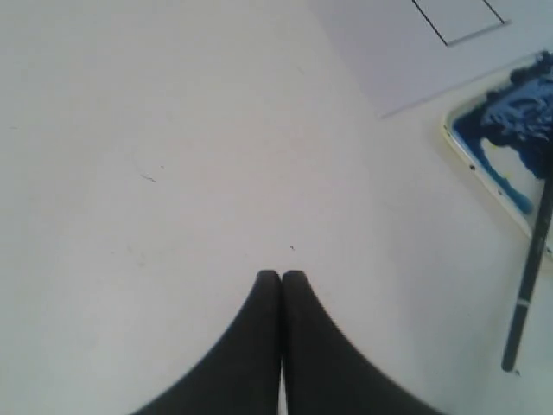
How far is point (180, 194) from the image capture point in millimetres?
384

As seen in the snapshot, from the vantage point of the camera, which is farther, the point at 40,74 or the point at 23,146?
the point at 40,74

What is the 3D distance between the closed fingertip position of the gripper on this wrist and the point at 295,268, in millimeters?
246

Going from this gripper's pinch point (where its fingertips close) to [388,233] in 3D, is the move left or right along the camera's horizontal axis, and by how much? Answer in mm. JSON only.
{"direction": "right", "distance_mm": 99}

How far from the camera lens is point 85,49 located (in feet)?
1.455

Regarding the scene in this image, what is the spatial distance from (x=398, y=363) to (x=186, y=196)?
225 millimetres

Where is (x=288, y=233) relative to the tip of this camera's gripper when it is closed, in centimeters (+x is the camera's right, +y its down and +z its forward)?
(1.0, 0.8, 25.4)

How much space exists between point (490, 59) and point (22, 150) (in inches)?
18.87

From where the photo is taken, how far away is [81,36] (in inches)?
17.72

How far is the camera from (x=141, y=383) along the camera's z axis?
1.063ft

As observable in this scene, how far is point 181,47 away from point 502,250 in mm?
367

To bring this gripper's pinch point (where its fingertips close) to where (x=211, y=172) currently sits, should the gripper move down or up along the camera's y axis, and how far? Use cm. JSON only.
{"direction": "up", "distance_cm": 4.6}

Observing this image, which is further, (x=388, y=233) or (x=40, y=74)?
(x=40, y=74)

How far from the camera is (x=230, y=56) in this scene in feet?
1.464

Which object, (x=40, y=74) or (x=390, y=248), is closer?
(x=390, y=248)

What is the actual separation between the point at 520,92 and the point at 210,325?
0.380 m

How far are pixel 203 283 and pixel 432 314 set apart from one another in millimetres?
191

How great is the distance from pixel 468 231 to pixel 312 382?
0.358m

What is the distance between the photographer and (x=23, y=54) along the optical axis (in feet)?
1.441

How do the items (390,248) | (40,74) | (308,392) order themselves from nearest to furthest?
(308,392), (390,248), (40,74)

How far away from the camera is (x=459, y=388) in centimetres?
33.2

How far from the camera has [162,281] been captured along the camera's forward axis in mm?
354

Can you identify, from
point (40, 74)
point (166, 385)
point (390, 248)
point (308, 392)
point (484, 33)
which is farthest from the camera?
point (484, 33)

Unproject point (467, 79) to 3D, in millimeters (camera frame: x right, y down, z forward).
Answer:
(202, -114, 450)

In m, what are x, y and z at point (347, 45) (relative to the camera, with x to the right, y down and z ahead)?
(0.078, -0.153, 0.459)

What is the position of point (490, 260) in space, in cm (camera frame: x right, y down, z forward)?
(18.7, 6.3, 37.2)

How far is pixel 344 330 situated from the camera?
0.344 meters
